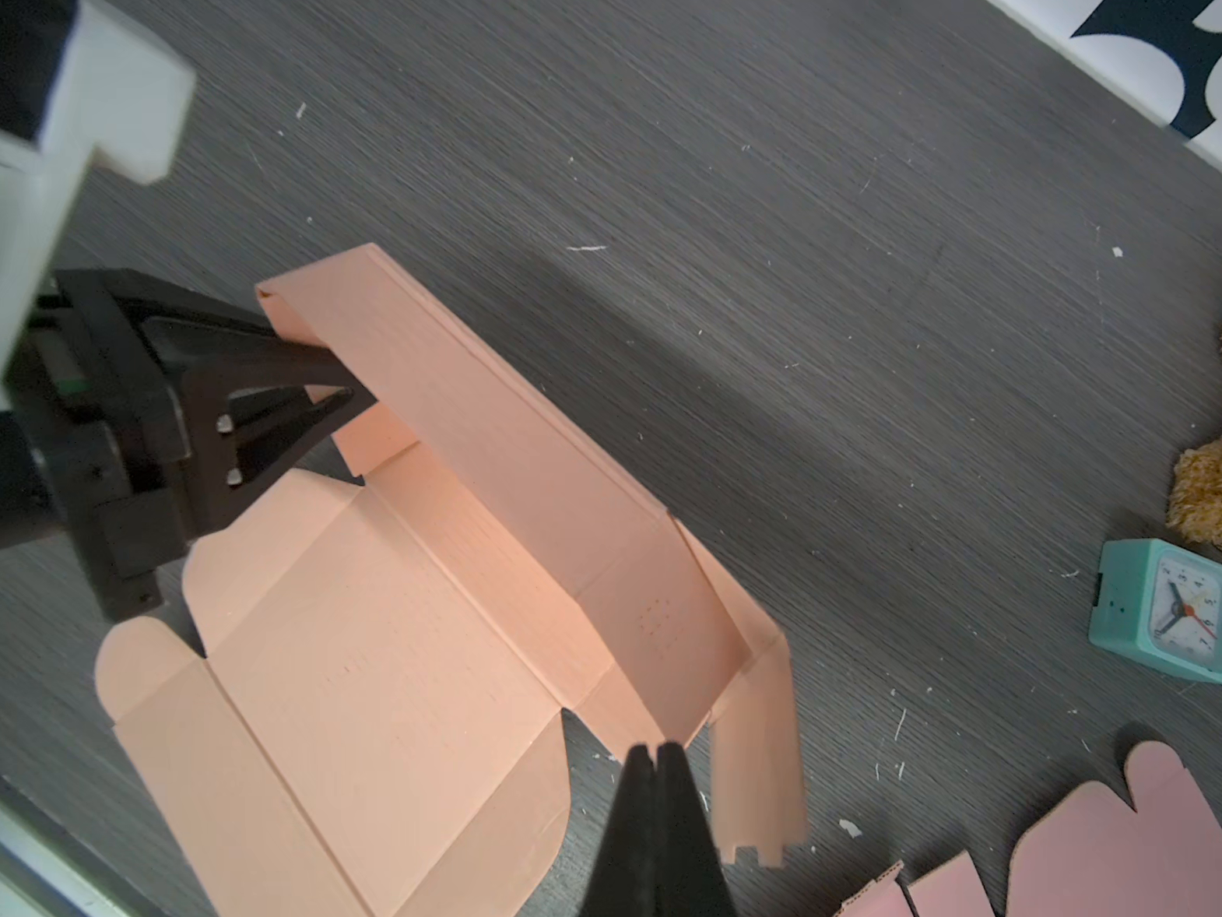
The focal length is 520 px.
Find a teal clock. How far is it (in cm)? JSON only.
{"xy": [1169, 604], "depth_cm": 28.3}
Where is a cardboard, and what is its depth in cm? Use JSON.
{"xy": [479, 591], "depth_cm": 23.3}
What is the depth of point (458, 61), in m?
0.33
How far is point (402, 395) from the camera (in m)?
0.15
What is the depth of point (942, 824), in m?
0.28
